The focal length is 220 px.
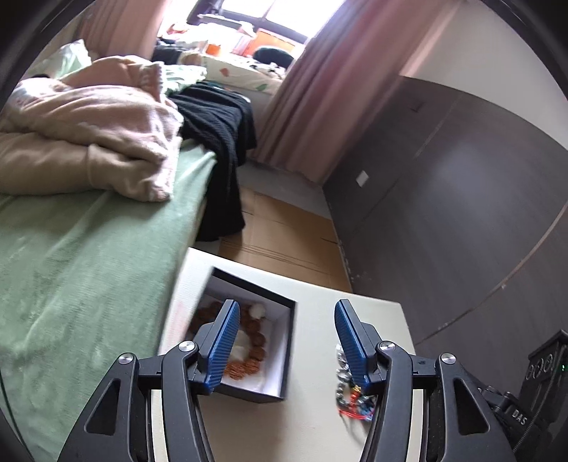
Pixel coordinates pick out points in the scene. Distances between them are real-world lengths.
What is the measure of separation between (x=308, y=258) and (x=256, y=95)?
1.144m

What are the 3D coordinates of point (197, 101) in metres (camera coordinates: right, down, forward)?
(-0.362, -0.598, 0.700)

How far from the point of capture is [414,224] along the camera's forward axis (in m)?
0.836

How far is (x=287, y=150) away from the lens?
1460mm

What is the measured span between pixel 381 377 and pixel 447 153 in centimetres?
104.5

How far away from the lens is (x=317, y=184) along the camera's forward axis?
1732 millimetres

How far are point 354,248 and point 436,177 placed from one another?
59.5cm

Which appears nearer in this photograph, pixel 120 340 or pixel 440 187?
pixel 120 340

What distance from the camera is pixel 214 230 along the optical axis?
2.721 feet

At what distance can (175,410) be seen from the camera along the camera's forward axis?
1.66 inches

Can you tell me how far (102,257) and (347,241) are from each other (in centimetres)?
121.2

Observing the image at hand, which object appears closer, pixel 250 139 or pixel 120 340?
pixel 120 340

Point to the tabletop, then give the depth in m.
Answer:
[316, 419], 0.204 m

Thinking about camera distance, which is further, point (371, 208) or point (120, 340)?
point (371, 208)

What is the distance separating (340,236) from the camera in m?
1.346

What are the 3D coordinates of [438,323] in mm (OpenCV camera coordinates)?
(536, 269, 597)

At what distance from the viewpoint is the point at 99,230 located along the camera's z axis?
225 mm

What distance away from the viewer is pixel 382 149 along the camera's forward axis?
45.09 inches
